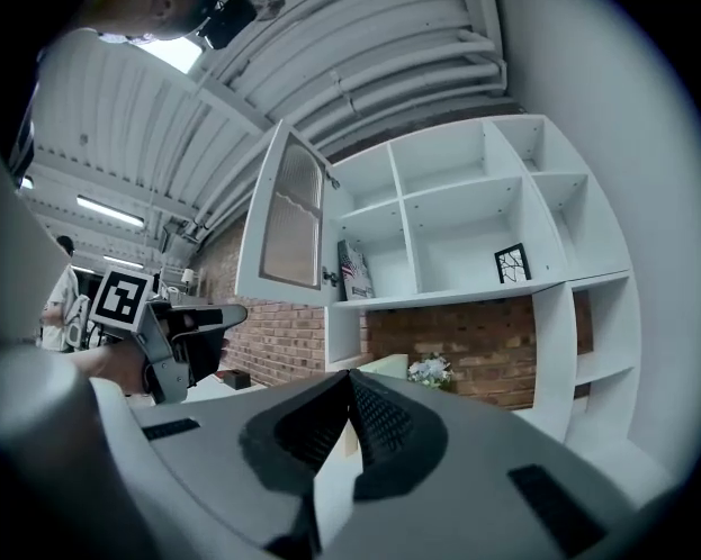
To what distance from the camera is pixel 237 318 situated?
0.195 m

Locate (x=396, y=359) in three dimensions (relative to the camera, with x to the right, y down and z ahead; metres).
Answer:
(0.151, 0.261, 0.517)

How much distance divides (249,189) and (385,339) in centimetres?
184.0

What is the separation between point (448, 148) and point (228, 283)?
6.925 feet

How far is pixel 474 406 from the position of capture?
55mm

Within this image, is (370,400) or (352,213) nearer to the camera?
(370,400)

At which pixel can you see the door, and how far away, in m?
(290, 226), 0.458 m

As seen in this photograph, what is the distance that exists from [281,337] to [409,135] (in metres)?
1.277

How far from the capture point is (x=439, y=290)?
0.607 meters

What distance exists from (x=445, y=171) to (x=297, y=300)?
861 mm

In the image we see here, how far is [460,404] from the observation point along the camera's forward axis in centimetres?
5.9

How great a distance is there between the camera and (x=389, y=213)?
1.863ft

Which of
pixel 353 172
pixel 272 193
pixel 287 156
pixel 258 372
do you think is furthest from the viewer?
pixel 258 372

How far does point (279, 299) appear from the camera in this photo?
0.393m

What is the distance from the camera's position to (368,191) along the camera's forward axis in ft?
2.780

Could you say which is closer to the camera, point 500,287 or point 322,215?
point 500,287

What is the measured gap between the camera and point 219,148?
4.168 feet

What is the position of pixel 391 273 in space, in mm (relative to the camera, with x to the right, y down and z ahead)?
(172, -26, 709)
